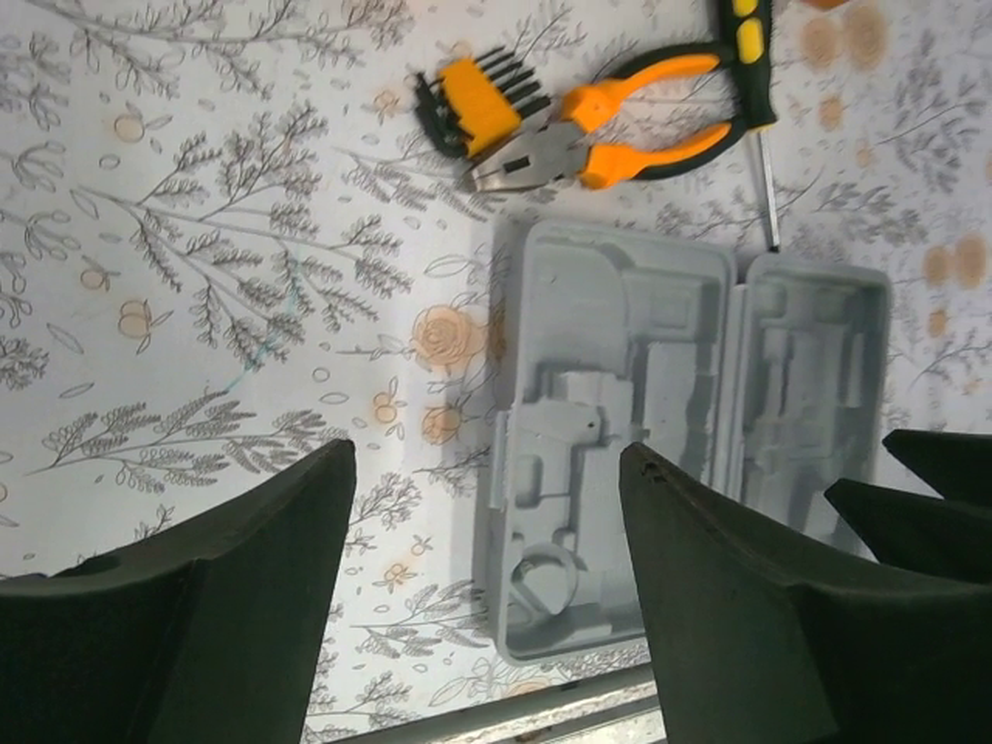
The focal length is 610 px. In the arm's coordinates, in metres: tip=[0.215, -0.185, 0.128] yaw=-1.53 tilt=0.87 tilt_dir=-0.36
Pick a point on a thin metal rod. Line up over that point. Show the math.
Thin metal rod: at (763, 135)
Going straight down, the gripper lands at: (371, 399)
Error right in the picture ≈ 0.218 m
Error up in the picture ≈ 0.135 m
Picture right, in the arm's axes = (cos(yaw), sin(yaw)) = (cos(-1.53), sin(-1.53)) = (0.041, -0.999)
Picture up, in the arm's axes = (-sin(yaw), cos(yaw)) = (0.999, 0.041)
Move = error right × picture right + error up × picture up = 0.218 × (0.041, -0.999) + 0.135 × (0.999, 0.041) = (0.144, -0.212) m
New position = tip + move = (0.215, -0.185) + (0.144, -0.212) = (0.359, -0.397) m
Length of the move = √(0.144² + (-0.212)²) = 0.256 m
Lined up already (within 0.02 m)? 0.256 ≥ 0.02, so no
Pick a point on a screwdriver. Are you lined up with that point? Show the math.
Screwdriver: at (741, 37)
Going straight down, the gripper lands at: (371, 399)
Error right in the picture ≈ 0.183 m
Error up in the picture ≈ 0.174 m
Picture right, in the arm's axes = (cos(yaw), sin(yaw)) = (cos(-1.53), sin(-1.53)) = (0.041, -0.999)
Picture up, in the arm's axes = (-sin(yaw), cos(yaw)) = (0.999, 0.041)
Move = error right × picture right + error up × picture up = 0.183 × (0.041, -0.999) + 0.174 × (0.999, 0.041) = (0.181, -0.176) m
New position = tip + move = (0.215, -0.185) + (0.181, -0.176) = (0.396, -0.361) m
Length of the move = √(0.181² + (-0.176)²) = 0.252 m
Lined up (within 0.02 m)? 0.252 ≥ 0.02, so no
